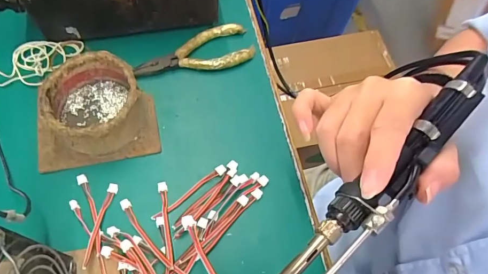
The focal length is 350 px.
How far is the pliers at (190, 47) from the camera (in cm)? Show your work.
Opposite edges: (144, 76), (246, 48)
True size parallel to the image plane ≈ 10.8 cm
Size in pixels = sqrt((246 - 144)^2 + (76 - 48)^2) = 106 px
Distance from the camera = focal length * true size / size in pixels = 350 * 10.8 / 106 = 35.7 cm
